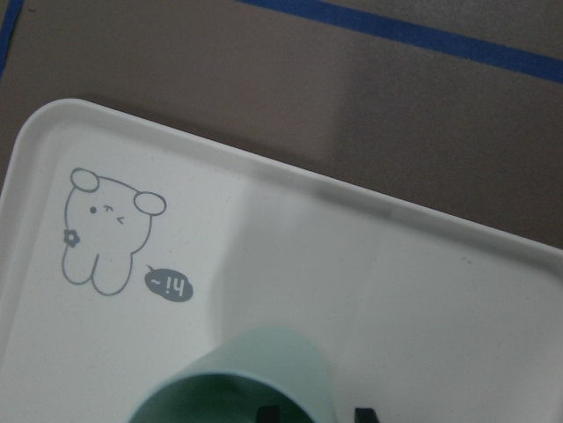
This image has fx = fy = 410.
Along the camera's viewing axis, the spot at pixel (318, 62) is 20.6cm out.
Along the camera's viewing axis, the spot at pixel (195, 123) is 21.8cm out.
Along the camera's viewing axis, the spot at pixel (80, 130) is 22.6cm out.
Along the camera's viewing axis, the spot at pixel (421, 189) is 19.8cm out.
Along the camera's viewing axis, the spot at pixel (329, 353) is 20.4cm out.
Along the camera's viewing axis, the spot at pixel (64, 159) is 22.9cm out.
